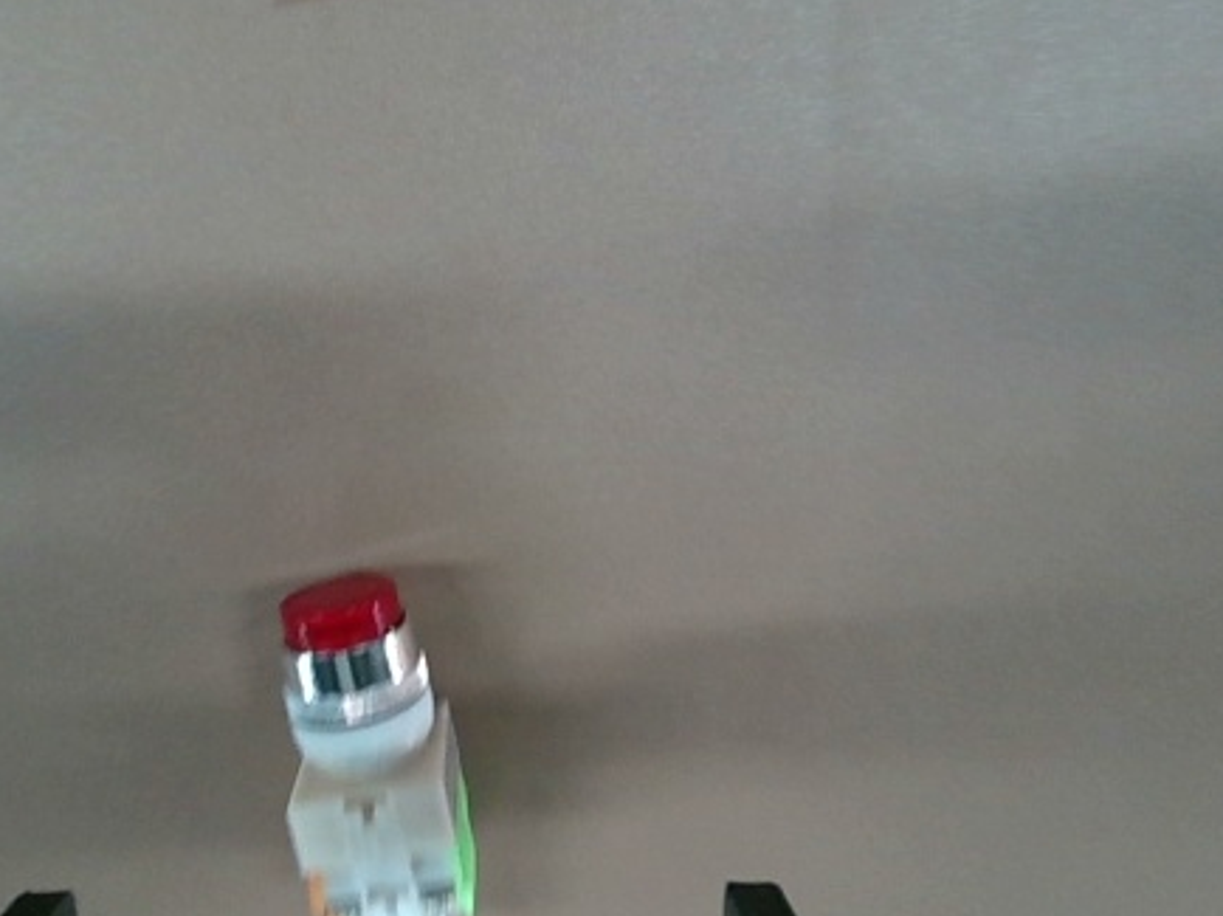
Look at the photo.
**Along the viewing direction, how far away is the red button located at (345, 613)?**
approximately 20.6 centimeters

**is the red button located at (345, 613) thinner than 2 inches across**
yes

